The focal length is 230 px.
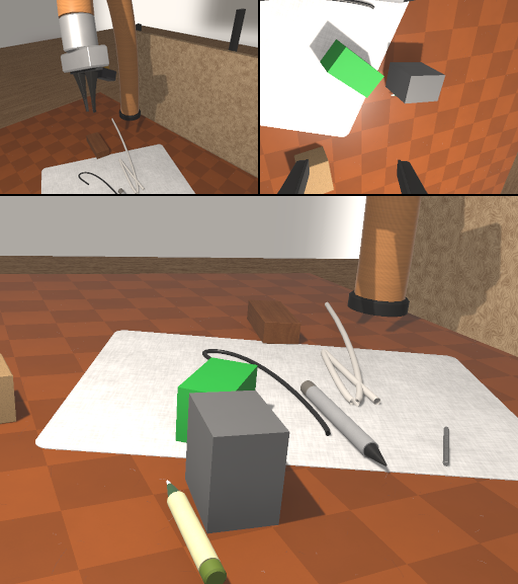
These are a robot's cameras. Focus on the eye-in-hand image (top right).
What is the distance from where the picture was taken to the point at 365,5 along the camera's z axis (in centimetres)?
30.0

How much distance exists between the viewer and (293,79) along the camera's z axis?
30.0cm

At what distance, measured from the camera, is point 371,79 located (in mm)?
312

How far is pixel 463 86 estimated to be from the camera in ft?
1.567

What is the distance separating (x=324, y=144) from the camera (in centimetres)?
37.7

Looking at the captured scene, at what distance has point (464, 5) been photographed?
38.7 centimetres
